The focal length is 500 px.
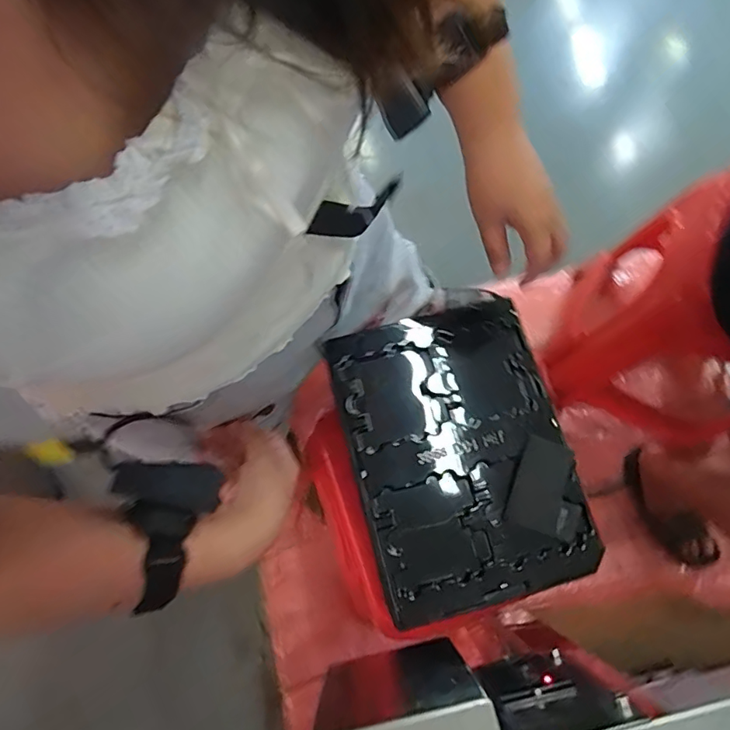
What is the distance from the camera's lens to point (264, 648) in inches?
41.41

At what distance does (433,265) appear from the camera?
44.18 inches

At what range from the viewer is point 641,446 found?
112.8 centimetres

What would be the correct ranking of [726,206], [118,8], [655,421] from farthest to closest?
[655,421]
[726,206]
[118,8]

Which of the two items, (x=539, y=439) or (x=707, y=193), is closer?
(x=539, y=439)

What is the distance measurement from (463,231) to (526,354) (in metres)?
0.612

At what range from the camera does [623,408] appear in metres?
1.036

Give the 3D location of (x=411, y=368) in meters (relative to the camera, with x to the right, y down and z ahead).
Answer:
(0.051, 0.004, 0.547)

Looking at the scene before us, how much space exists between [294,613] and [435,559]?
68.7cm

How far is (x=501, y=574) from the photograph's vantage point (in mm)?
490

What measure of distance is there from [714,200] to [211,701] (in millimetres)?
1317

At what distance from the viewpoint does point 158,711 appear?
3.373ft

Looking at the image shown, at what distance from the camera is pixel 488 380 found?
1.782ft

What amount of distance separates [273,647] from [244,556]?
82.1 cm

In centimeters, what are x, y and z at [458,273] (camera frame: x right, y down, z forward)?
(20.7, -20.1, 111.0)

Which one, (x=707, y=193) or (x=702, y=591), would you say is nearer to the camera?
(x=707, y=193)

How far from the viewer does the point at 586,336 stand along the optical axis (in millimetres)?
1037

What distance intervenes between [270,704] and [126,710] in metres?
0.358

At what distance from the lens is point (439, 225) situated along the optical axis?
110.5 cm

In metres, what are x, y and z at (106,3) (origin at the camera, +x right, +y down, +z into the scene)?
(-0.075, -0.104, 0.145)

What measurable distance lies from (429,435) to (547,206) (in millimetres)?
251

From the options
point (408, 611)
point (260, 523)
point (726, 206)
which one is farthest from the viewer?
point (726, 206)
